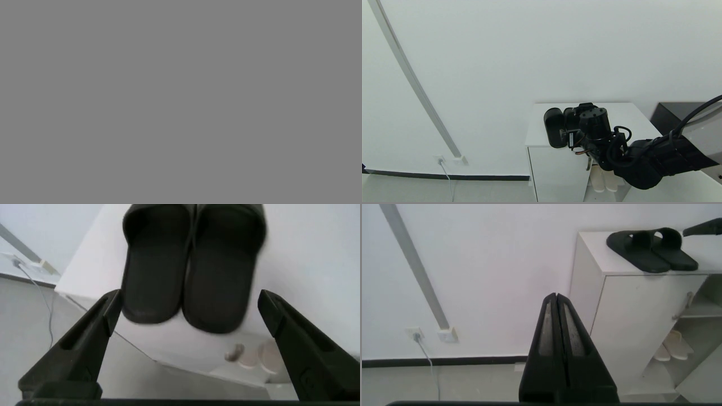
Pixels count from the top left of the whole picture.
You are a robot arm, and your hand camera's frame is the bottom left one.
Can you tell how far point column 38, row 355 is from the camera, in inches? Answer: Roughly 46.1in from the viewpoint.
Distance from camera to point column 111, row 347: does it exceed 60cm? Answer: yes
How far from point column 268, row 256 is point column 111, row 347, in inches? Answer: roughly 40.1in
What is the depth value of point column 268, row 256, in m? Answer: Close to 0.305m.
